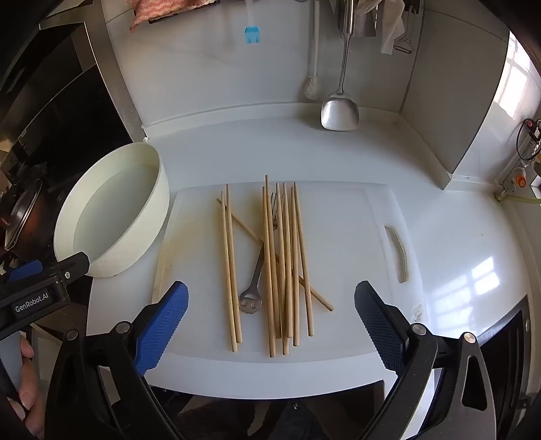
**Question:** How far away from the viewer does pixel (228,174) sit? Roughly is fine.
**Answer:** 37 centimetres

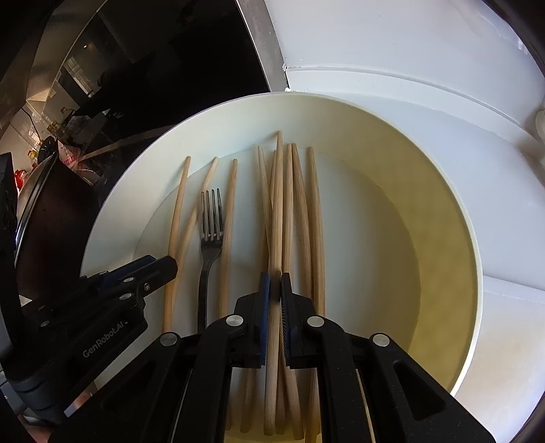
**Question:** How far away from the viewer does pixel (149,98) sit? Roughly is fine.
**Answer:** 25 centimetres

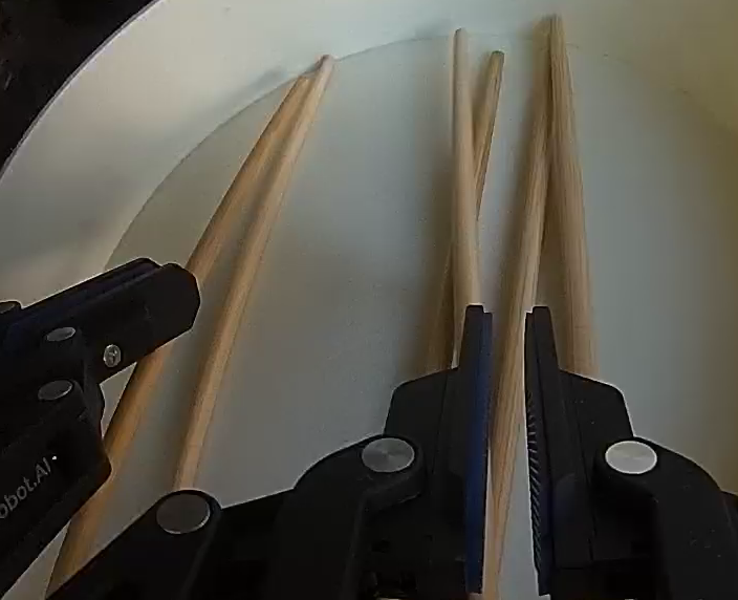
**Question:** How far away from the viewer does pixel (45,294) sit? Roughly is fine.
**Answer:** 22 centimetres

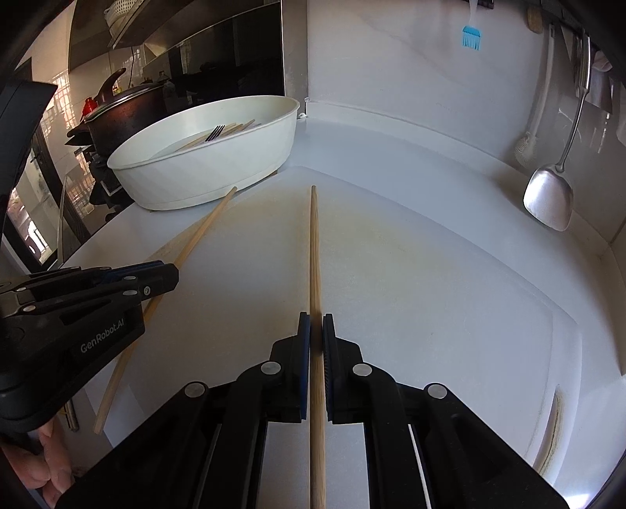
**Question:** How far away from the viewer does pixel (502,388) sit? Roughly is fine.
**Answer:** 11 centimetres

